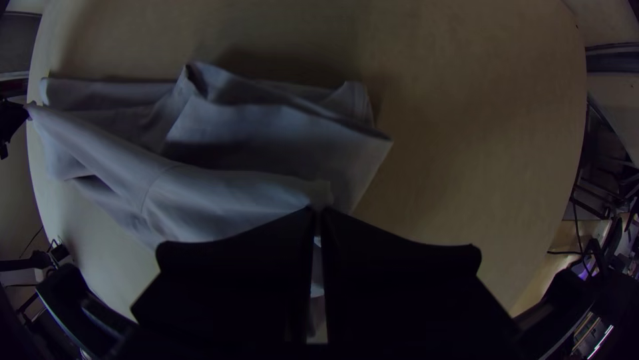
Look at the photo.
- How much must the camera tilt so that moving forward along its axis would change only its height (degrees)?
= 18
